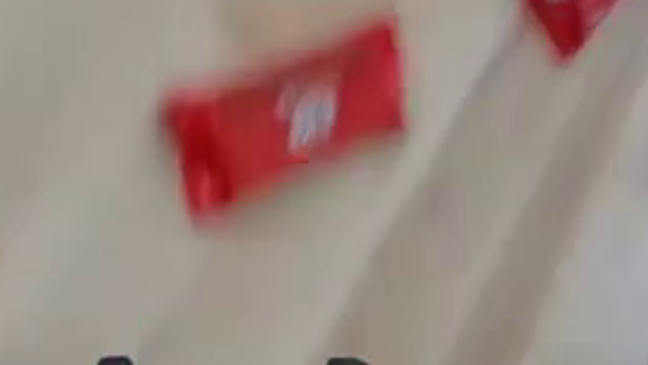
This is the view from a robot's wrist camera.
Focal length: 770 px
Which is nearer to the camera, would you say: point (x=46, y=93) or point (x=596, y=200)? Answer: point (x=46, y=93)
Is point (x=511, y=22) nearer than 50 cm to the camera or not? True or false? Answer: true
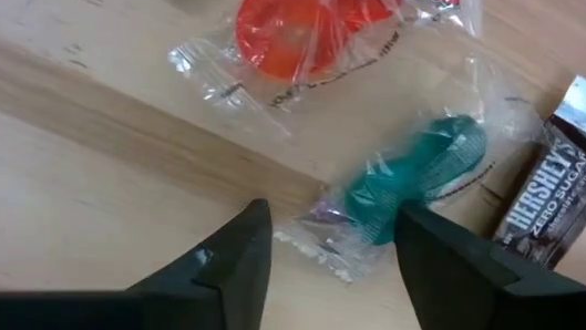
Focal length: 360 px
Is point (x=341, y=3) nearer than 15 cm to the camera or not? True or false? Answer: true
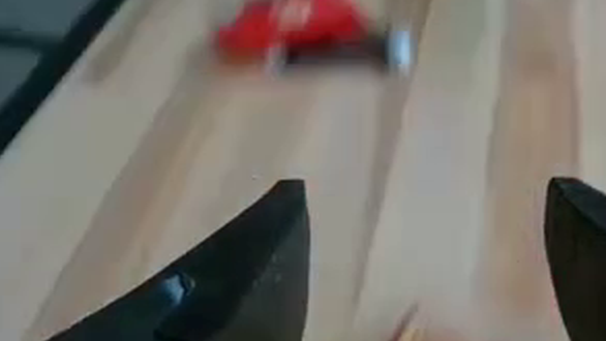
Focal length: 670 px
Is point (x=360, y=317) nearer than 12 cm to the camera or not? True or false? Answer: false
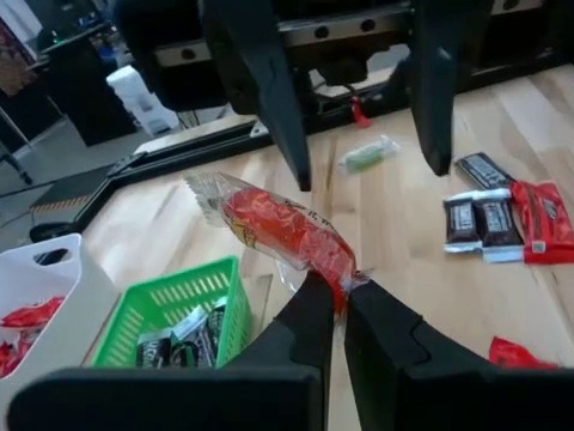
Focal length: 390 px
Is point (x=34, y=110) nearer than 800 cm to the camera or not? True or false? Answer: true
